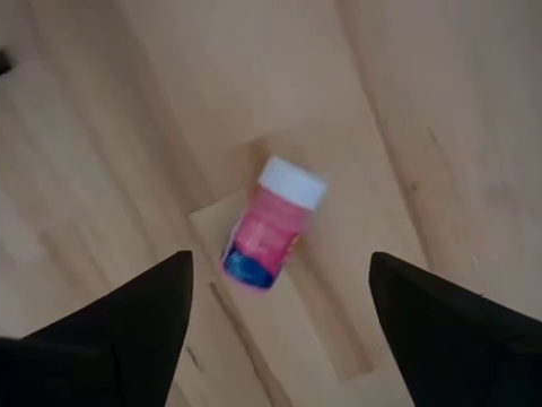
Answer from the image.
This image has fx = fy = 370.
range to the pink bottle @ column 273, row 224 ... 8.3 in.
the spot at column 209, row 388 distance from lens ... 10.9 in.
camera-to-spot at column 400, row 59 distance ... 9.0 in.
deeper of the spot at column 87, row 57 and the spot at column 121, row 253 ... The spot at column 121, row 253.
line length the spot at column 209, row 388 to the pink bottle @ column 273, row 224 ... 6.1 in.
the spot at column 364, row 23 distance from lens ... 8.7 in.
